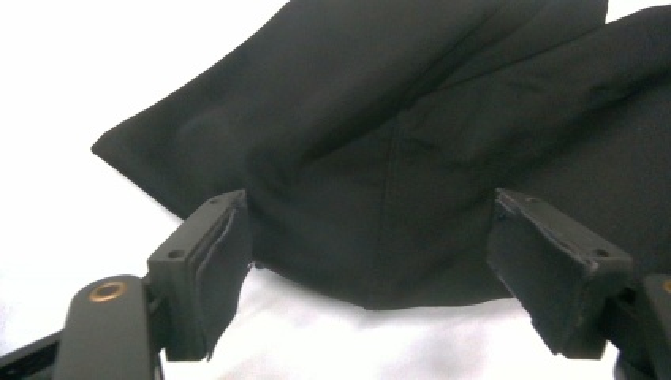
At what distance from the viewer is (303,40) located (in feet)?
0.553

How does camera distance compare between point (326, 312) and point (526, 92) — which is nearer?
point (326, 312)

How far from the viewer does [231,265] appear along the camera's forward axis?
0.265ft

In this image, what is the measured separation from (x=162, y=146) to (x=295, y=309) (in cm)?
8.4

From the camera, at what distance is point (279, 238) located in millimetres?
118

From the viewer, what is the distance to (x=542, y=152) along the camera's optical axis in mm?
149

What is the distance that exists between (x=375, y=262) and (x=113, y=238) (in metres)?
0.098

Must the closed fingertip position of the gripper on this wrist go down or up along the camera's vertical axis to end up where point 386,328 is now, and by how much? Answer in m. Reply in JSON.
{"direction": "down", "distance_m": 0.043}

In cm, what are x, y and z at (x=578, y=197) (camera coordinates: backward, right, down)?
(-13.9, 10.0, 0.3)

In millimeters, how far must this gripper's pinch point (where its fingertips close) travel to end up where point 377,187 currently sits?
21

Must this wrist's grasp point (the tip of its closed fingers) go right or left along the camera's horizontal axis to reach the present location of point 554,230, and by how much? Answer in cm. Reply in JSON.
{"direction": "right", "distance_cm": 3.7}

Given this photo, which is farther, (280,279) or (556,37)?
(556,37)

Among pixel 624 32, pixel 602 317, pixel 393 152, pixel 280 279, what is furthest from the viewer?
pixel 624 32

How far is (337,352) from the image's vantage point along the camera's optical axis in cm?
11.7

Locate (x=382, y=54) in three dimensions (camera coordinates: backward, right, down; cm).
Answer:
(-16.1, 2.3, -6.3)

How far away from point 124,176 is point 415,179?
11.8 centimetres

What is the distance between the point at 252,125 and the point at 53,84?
0.100 meters

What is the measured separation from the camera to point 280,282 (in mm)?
114

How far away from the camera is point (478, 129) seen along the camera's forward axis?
149 mm

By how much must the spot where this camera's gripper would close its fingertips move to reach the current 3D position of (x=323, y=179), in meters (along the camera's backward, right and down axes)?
(-0.020, -0.015, -0.010)

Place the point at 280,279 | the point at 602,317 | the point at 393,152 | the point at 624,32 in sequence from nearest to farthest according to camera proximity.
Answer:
1. the point at 602,317
2. the point at 280,279
3. the point at 393,152
4. the point at 624,32

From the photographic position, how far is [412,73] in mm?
157

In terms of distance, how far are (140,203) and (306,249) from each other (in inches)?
2.83

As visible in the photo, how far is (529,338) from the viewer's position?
124 mm

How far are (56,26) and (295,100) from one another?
0.440 ft

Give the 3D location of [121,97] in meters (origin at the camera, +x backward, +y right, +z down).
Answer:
(-0.157, -0.099, -0.043)
